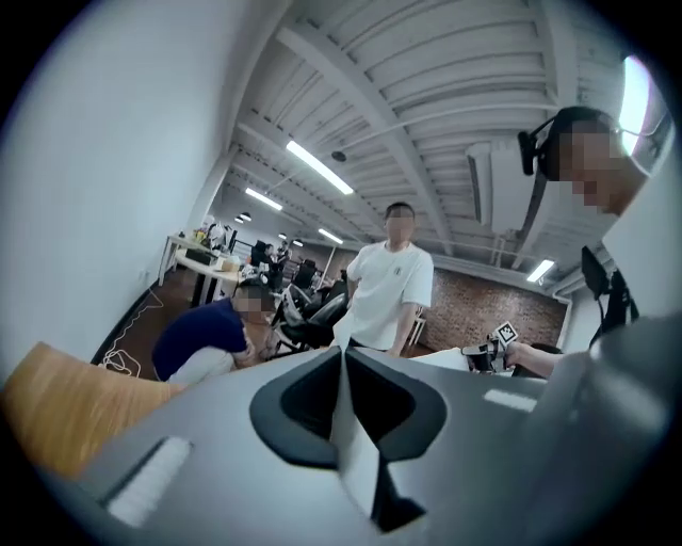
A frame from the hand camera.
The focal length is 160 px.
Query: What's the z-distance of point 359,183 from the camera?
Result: 3.1 meters
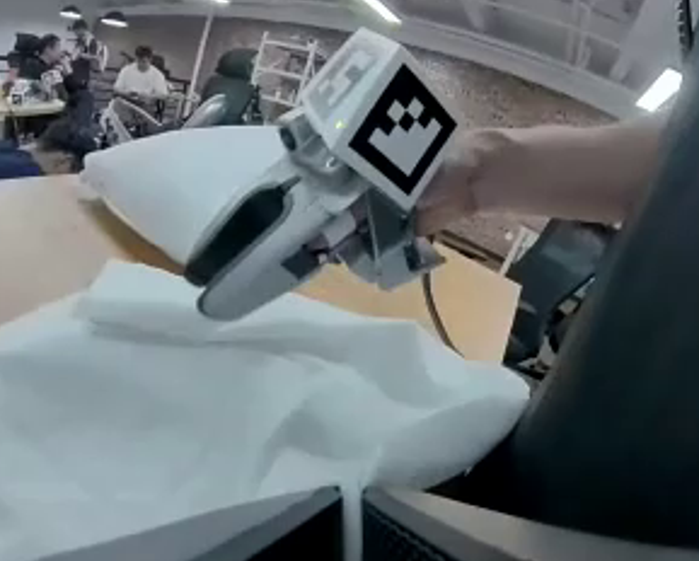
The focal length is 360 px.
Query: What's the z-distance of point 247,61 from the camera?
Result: 1.8 meters
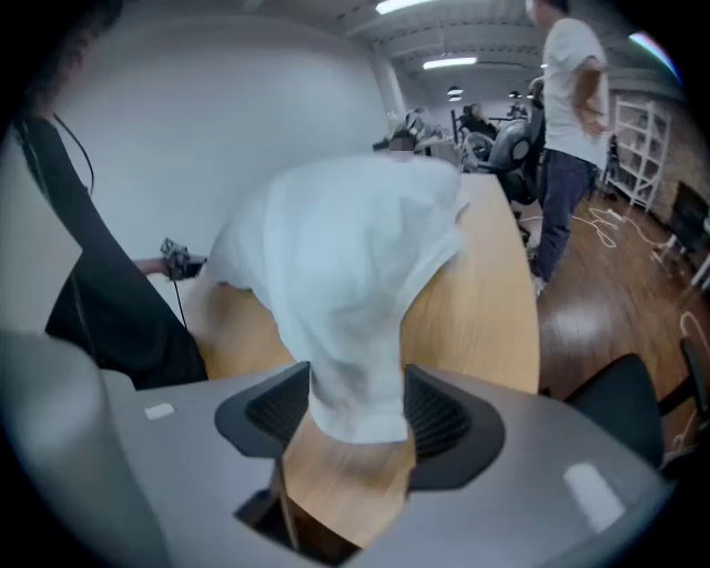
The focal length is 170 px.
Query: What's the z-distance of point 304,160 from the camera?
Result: 1.5 meters
